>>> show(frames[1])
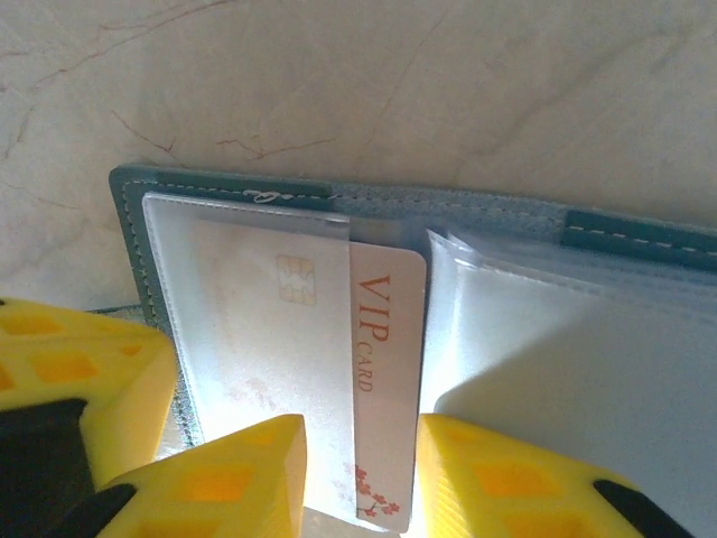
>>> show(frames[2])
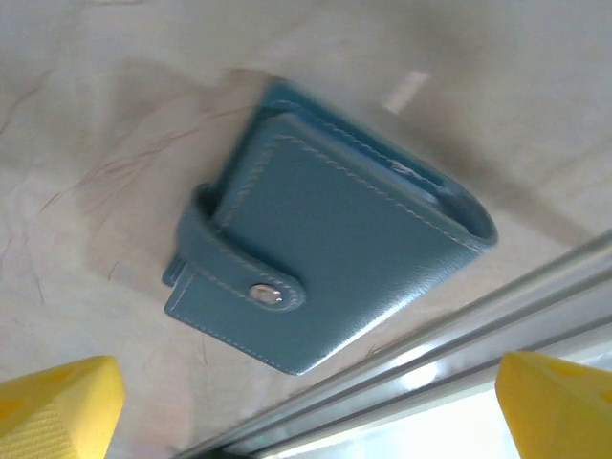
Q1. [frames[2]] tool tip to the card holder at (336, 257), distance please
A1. 0.034 metres

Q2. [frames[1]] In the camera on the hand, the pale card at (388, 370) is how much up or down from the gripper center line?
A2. Up 0.011 metres

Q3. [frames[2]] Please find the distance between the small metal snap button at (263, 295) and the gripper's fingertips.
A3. 0.034 metres

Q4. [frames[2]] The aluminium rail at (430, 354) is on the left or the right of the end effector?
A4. Right

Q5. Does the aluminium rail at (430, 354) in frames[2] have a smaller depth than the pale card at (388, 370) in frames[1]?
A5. No

